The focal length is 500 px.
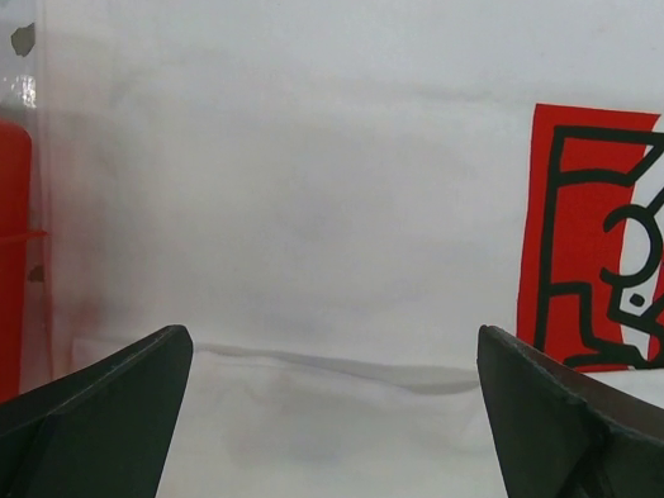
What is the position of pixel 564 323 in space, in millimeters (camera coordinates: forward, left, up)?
(258, -125, -40)

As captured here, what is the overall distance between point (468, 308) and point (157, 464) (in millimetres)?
172

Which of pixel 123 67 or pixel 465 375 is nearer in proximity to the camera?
pixel 123 67

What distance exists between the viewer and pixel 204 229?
0.766 feet

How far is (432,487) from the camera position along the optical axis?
260 millimetres

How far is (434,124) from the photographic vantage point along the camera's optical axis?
0.24 metres

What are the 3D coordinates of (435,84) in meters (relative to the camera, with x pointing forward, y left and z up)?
(0.237, -0.050, 0.080)

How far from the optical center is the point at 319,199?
0.24 m

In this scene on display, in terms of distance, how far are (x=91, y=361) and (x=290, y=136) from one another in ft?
0.46

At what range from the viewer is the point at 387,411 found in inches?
9.93

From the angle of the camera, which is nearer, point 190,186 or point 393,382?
point 190,186

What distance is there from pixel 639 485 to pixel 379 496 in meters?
0.22

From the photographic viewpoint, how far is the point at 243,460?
247 millimetres

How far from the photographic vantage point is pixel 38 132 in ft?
0.73

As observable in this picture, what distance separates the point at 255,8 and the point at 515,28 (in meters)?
0.12

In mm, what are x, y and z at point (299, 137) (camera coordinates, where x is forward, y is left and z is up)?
(233, 15, 52)

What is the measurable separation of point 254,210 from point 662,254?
220 millimetres

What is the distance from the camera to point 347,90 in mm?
233

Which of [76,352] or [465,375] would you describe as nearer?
[76,352]

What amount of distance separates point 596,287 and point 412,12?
17.1 centimetres

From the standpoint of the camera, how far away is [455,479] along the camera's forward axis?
26.1 cm
